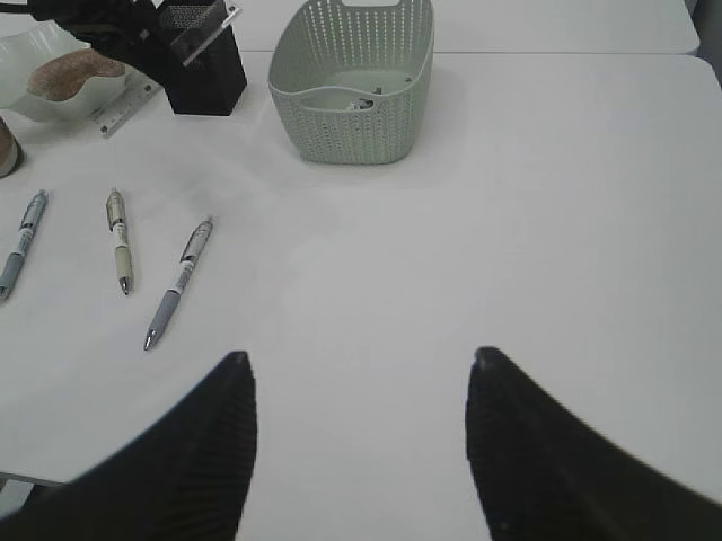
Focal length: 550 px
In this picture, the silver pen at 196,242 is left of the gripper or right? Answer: left
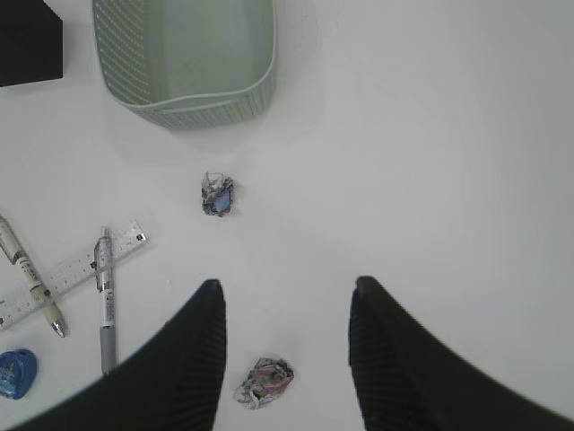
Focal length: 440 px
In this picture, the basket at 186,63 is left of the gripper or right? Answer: left
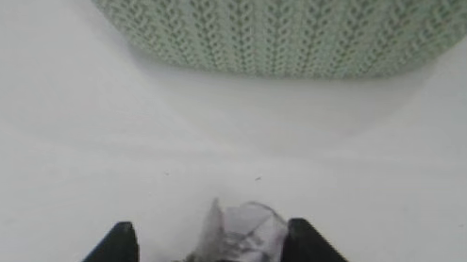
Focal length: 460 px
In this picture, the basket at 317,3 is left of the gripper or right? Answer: right
